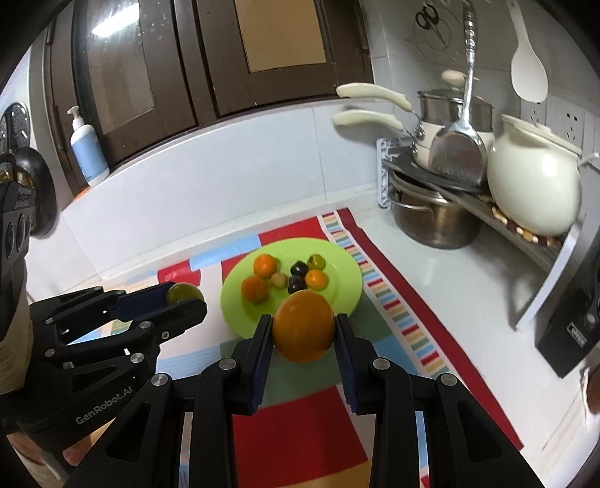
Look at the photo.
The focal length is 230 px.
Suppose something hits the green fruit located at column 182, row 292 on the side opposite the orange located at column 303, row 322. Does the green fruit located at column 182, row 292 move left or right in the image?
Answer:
right
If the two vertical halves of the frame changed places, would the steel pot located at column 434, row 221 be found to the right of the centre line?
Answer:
no
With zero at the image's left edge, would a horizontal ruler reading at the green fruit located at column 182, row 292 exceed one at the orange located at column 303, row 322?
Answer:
no
